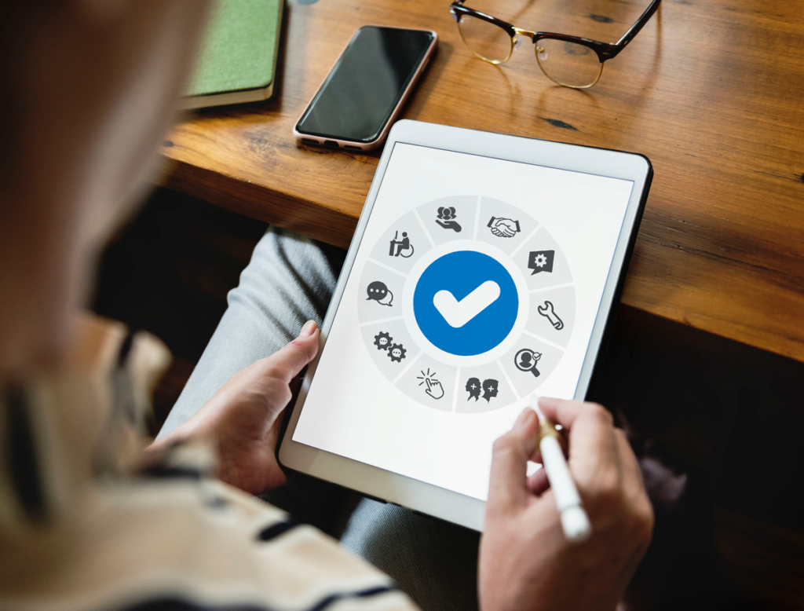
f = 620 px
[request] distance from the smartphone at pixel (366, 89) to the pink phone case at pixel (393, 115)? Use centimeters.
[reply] approximately 4.2 centimetres
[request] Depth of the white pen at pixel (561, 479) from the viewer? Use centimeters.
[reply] approximately 32.4 centimetres
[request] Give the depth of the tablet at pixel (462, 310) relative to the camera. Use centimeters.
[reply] approximately 44.2 centimetres
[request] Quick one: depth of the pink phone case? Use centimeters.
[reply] approximately 49.5 centimetres
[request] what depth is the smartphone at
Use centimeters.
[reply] approximately 51.6 centimetres
